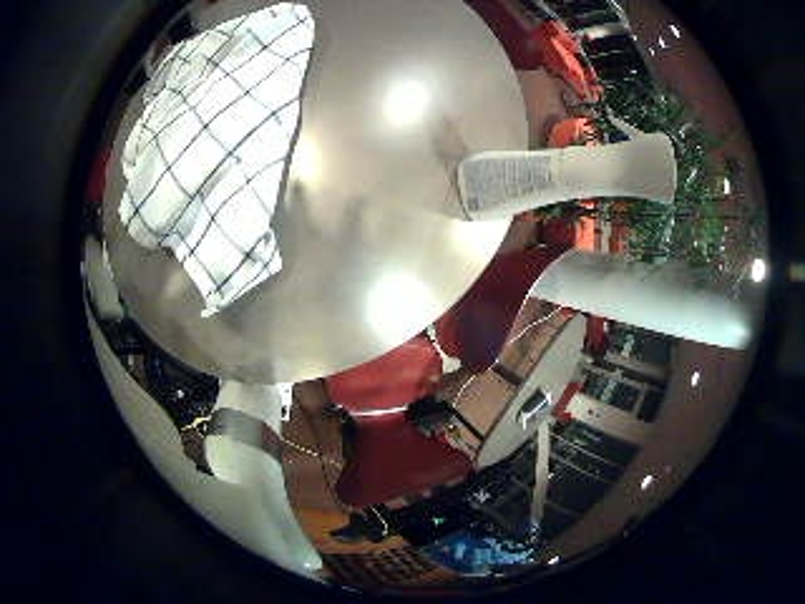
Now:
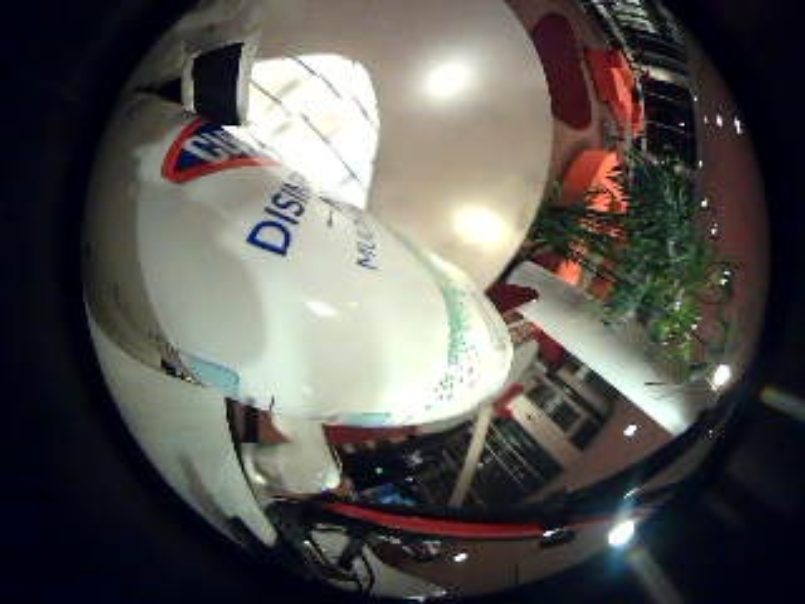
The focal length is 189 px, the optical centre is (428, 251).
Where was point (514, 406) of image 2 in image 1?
[571, 407]
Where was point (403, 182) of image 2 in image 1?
[349, 85]
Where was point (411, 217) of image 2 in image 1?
[365, 119]
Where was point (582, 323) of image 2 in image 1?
[619, 283]
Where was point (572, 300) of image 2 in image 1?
[599, 265]
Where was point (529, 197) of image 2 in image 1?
[510, 114]
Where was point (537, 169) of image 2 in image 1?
[506, 89]
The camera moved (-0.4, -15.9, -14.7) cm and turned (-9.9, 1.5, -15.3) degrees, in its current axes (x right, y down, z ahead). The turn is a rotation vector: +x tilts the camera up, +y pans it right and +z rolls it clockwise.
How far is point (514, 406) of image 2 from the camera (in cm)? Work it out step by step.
In image 1: (571, 407)
Lens distortion: too large to triangulate
Depth by eye ≈ 292.0 cm
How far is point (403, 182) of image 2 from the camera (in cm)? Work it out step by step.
In image 1: (349, 85)
Lens distortion: too large to triangulate
Depth by eye ≈ 28.8 cm
